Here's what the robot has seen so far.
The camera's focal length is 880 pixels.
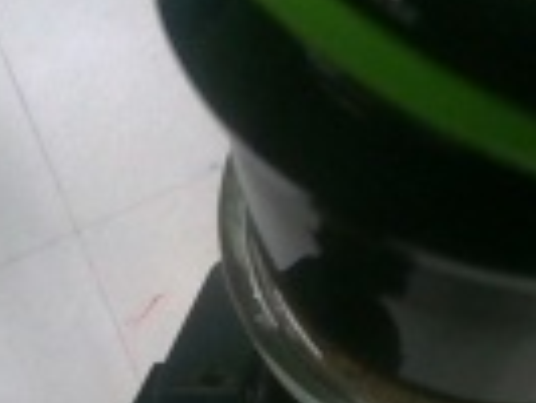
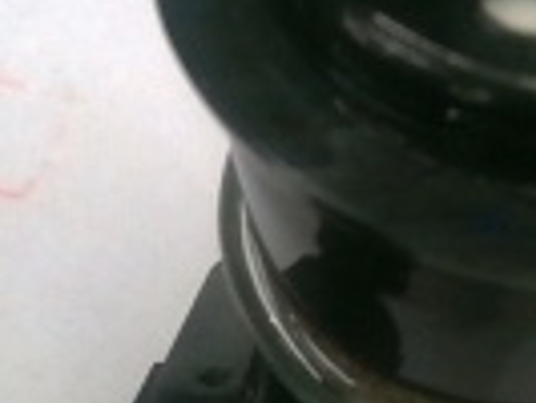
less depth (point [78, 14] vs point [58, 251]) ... point [58, 251]
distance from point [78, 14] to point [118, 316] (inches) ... 3
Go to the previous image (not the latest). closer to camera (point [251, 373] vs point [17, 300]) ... point [251, 373]
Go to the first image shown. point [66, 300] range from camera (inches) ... 11
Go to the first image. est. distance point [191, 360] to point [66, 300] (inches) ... 8
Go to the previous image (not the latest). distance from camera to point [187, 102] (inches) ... 13
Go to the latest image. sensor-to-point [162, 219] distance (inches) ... 6
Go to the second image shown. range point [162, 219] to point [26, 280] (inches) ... 1
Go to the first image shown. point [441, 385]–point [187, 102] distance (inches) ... 11
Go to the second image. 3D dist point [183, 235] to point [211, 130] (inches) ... 1
